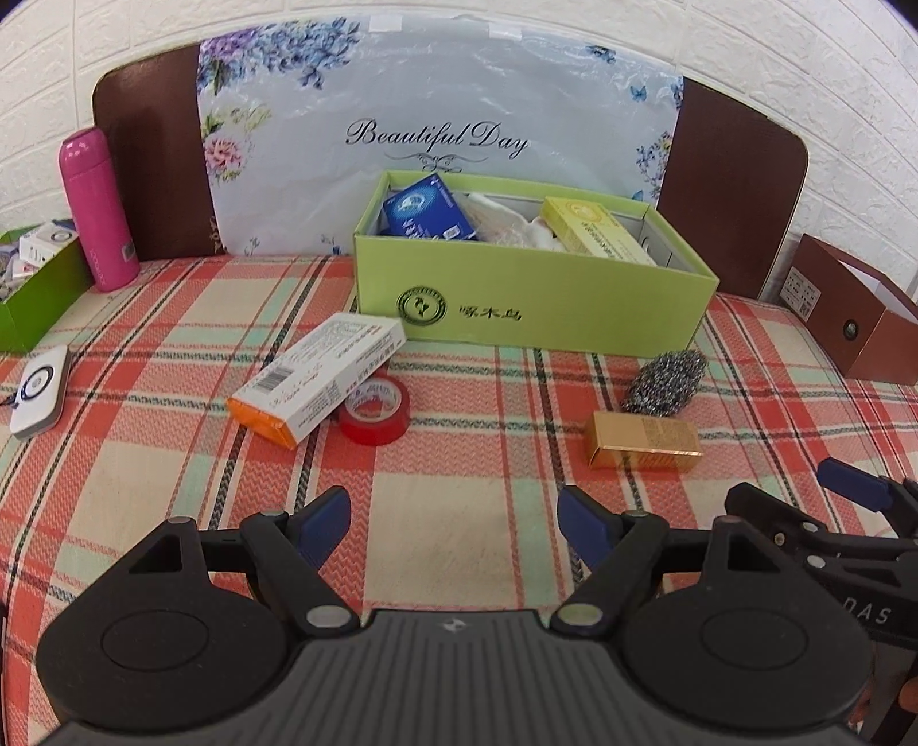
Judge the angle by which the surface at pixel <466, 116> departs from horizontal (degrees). About 87 degrees
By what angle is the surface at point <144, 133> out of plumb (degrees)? About 5 degrees
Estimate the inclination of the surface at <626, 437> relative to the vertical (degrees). About 86 degrees
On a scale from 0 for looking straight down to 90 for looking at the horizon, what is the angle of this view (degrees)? About 46 degrees
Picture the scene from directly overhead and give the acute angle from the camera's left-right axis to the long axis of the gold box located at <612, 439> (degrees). About 3 degrees
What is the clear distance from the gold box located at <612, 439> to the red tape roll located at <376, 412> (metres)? About 0.111 metres
